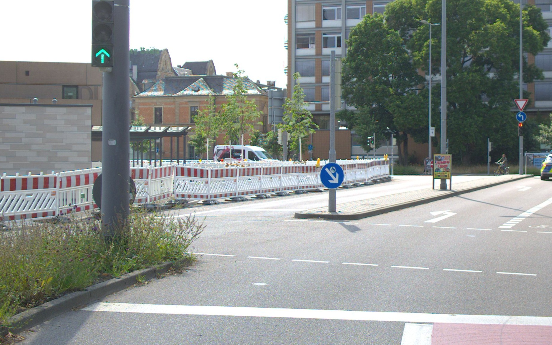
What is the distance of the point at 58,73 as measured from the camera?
221ft

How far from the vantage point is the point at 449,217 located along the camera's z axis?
23601mm

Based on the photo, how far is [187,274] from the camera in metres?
12.1

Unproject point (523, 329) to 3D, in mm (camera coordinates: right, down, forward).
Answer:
(2187, 1380, 8959)

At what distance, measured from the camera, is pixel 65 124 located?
30.4 metres

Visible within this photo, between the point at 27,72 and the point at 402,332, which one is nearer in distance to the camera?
the point at 402,332

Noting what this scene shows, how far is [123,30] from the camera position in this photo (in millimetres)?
12390

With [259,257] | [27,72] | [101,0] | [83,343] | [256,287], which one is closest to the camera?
[83,343]

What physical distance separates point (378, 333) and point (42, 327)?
280 centimetres

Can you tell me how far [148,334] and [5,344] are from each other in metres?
1.22

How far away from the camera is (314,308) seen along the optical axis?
32.4ft

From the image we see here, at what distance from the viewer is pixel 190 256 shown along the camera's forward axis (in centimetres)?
1245

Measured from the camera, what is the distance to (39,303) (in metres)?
8.84

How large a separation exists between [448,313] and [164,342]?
3.11m

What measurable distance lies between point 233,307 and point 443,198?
21.7 metres

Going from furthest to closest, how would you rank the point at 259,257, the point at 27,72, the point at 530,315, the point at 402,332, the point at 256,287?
the point at 27,72
the point at 259,257
the point at 256,287
the point at 530,315
the point at 402,332

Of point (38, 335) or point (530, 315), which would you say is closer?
point (38, 335)

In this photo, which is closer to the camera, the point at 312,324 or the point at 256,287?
the point at 312,324

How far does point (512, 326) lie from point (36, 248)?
4.36 meters

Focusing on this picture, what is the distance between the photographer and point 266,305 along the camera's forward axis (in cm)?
993

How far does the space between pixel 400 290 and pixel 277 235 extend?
6875 mm

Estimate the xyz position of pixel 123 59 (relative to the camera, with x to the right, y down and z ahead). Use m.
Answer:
(-1.86, -1.37, 12.41)

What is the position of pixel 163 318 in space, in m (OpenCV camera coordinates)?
(-1.00, 1.29, 9.00)
